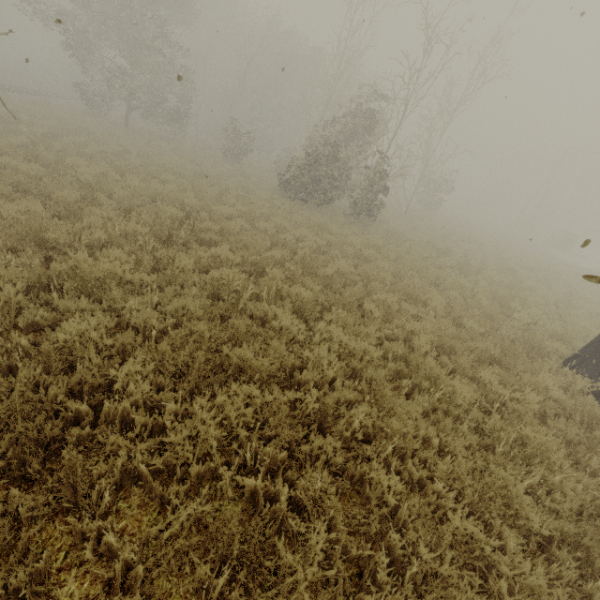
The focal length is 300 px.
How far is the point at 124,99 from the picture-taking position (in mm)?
25859

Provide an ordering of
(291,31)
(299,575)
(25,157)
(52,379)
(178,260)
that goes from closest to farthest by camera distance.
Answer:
(299,575), (52,379), (178,260), (25,157), (291,31)

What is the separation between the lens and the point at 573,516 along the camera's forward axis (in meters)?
3.77

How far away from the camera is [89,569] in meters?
2.37

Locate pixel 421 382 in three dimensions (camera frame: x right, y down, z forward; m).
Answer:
(2.12, 1.43, 5.24)

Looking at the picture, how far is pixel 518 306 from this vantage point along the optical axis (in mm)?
10031

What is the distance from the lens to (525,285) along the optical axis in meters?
14.6

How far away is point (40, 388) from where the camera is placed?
3227 mm

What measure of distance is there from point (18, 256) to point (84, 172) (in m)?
6.11

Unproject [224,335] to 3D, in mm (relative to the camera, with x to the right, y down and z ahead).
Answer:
(-1248, 581, 4961)

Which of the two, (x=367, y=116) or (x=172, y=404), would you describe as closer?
(x=172, y=404)

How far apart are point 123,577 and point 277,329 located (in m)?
3.50

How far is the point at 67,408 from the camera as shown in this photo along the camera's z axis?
10.7 feet

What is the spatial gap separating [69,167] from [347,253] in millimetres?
10388

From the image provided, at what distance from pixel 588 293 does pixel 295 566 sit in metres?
21.7

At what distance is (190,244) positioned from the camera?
7914 millimetres

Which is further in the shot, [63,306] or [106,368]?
[63,306]

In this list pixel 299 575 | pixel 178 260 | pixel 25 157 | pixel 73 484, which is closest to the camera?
pixel 299 575

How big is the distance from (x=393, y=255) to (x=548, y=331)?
210 inches

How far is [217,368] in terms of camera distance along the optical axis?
13.9ft

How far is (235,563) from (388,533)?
5.06 ft

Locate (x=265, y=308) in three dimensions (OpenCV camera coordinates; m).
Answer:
(-0.64, 0.17, 5.63)

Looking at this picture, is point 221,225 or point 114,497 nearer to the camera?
point 114,497
